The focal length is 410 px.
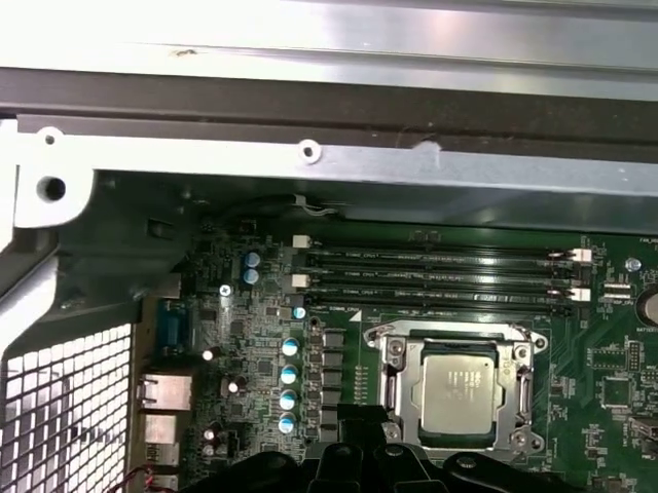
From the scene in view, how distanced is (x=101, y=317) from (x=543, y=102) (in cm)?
16.5

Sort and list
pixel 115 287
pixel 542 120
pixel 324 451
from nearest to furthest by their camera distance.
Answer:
pixel 542 120, pixel 324 451, pixel 115 287

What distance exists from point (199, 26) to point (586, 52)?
24.8 centimetres

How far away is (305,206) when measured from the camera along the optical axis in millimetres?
196

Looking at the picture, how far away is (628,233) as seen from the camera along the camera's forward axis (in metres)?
0.23

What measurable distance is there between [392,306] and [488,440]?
0.09m

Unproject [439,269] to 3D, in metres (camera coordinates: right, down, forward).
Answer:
(0.061, 0.010, 0.225)

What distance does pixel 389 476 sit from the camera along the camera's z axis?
0.304ft

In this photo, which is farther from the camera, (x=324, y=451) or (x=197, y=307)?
(x=197, y=307)

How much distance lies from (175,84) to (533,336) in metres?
0.22

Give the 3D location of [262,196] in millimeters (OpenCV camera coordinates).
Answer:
(-28, -23, 170)

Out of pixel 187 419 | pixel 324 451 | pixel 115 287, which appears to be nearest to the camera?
pixel 324 451

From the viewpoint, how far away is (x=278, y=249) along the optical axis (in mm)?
227

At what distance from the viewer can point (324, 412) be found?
8.57 inches

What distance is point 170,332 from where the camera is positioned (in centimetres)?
21.6

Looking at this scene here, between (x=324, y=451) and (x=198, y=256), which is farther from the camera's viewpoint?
(x=198, y=256)

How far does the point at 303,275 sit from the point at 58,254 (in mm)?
126

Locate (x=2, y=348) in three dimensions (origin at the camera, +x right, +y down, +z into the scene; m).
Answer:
(-0.075, 0.022, 0.093)

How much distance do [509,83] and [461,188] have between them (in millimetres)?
222

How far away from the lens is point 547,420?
8.88 inches

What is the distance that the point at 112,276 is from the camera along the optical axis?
0.13 metres

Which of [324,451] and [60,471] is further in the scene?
[60,471]

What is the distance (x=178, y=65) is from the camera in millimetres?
258
